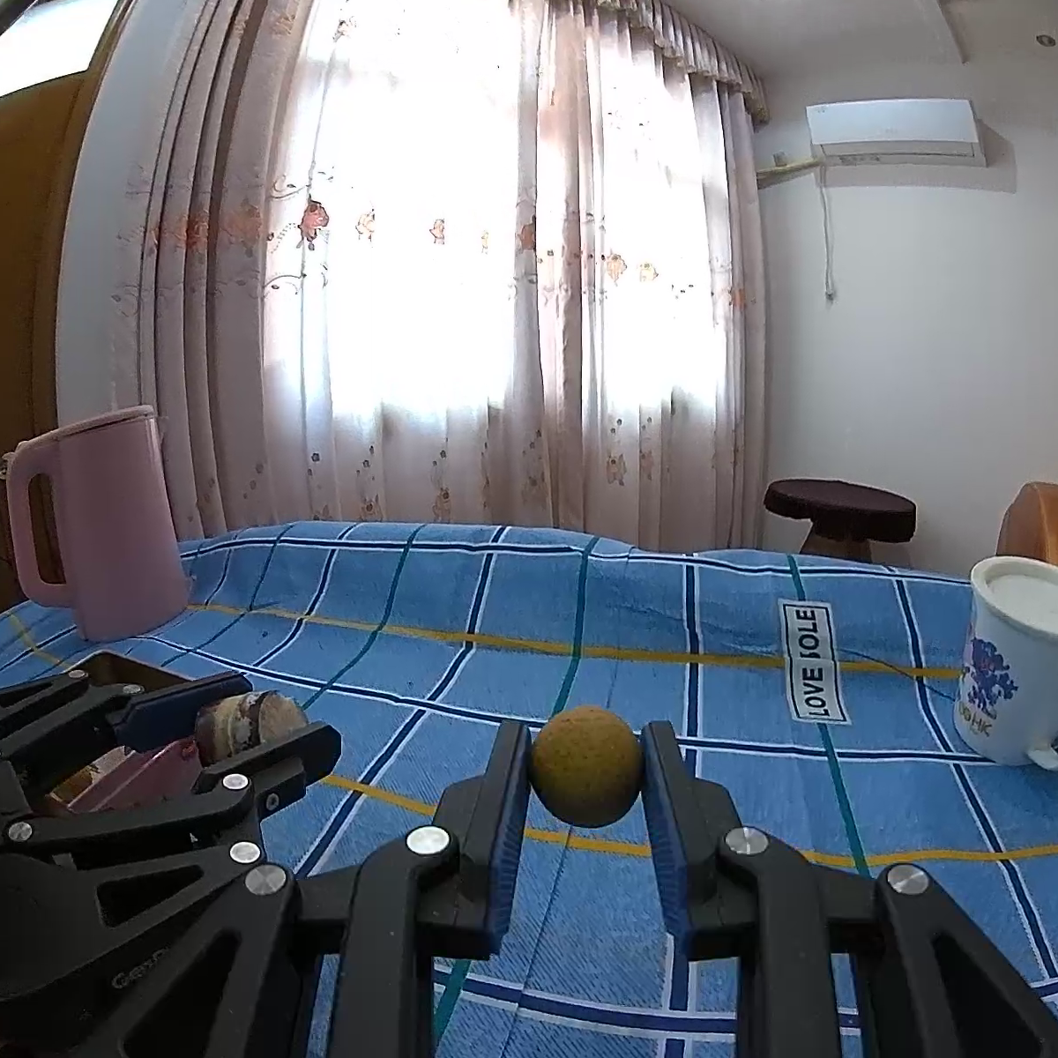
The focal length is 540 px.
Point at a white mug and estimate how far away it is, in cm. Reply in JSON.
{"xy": [1041, 624], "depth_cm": 19.6}
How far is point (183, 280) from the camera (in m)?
0.706
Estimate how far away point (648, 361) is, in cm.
174.0
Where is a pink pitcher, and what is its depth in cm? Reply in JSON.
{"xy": [125, 584], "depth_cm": 37.9}
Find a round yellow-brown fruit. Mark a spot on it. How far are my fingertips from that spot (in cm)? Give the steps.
Where the fingertips would meet: at (584, 746), depth ≈ 12.9 cm
Round yellow-brown fruit: at (585, 756), depth ≈ 10.7 cm
Forward = object depth − fingertip depth = 10.7 − 12.9 = -2.2 cm
Right of the fingertips ≈ 0.0 cm
Down from the fingertips ≈ -0.4 cm
Straight-line distance = √(forward² + right² + down²) = √((-2.2)² + 0.0² + (-0.4)²) = 2.2 cm
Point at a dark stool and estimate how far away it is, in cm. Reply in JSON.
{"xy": [850, 513], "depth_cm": 172.6}
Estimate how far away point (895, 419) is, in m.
1.950
